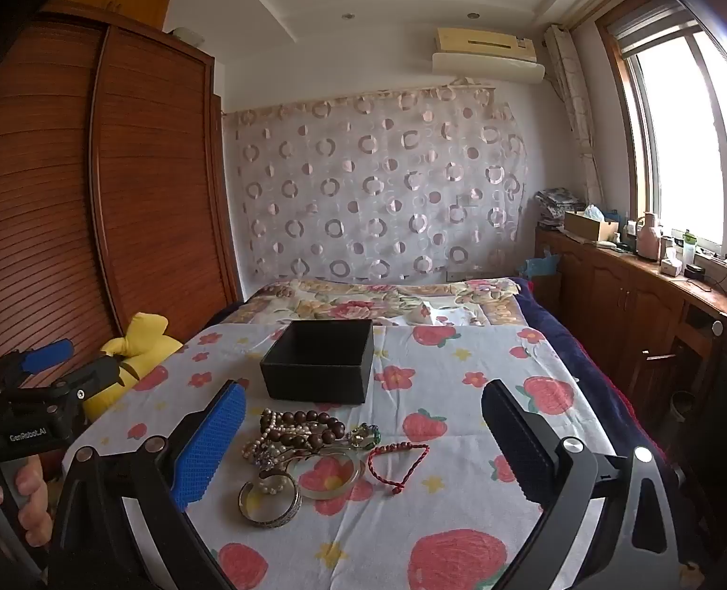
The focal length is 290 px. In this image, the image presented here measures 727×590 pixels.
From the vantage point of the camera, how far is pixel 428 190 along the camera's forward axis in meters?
2.005

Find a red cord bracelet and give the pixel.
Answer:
(396, 461)

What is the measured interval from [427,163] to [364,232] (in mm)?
709

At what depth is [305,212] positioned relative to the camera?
2165 mm

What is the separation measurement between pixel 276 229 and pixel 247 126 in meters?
0.934

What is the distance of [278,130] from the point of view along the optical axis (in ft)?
6.423

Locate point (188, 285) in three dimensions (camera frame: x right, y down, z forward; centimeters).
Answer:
(-76.2, -4.7, 110.1)

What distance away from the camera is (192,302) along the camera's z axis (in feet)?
3.694

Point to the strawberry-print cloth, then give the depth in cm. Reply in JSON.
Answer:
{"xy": [460, 503], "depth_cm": 19.2}

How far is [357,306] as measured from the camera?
4.401 ft

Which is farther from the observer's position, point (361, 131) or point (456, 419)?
point (361, 131)

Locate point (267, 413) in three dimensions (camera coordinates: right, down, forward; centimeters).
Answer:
(-10.3, 12.6, 28.2)

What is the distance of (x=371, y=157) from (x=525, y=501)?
215.5 cm

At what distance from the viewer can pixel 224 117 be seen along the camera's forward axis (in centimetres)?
193.6

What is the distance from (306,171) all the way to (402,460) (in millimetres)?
2171

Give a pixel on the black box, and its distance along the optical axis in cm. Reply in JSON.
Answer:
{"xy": [318, 367], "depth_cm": 32.2}

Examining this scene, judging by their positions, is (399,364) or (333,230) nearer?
(399,364)

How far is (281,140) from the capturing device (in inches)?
78.16

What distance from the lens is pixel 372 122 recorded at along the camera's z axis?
1.877 m

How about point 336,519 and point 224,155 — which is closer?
point 336,519
